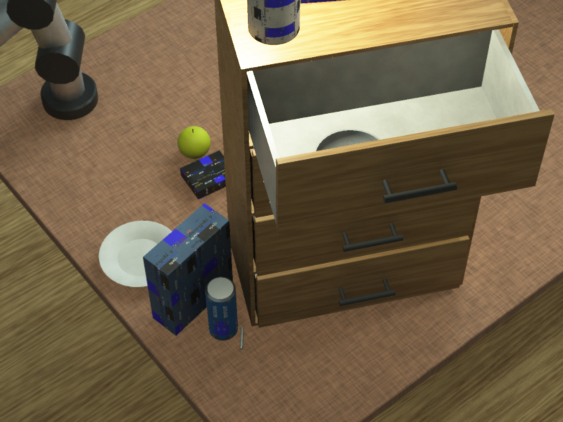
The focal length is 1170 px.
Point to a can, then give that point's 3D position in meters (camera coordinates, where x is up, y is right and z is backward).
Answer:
(222, 308), at (-0.169, -0.103, -2.023)

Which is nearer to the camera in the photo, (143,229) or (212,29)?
(143,229)

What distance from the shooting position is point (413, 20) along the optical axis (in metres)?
1.665

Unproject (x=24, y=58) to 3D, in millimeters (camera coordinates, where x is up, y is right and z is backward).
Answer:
(464, -777, -3533)

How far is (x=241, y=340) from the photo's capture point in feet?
6.910

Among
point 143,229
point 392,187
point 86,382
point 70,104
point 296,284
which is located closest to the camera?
point 392,187

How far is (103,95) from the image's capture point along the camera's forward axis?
2486 millimetres

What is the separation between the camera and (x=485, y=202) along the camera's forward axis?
230.7 cm

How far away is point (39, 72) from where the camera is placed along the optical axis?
2.339 metres

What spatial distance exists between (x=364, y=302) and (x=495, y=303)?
0.246 m

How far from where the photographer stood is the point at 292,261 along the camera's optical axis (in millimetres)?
1978

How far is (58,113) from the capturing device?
2.424m

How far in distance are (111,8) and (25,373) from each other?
131.6 cm

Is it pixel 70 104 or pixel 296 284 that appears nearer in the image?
pixel 296 284

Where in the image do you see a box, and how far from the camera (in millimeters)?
[205,174], 2318 millimeters

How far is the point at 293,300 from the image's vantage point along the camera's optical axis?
207.3cm

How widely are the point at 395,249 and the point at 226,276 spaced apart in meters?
0.329

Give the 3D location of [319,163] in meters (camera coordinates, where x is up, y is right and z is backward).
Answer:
(0.062, 0.050, -1.531)

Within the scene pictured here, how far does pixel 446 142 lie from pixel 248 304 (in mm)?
671
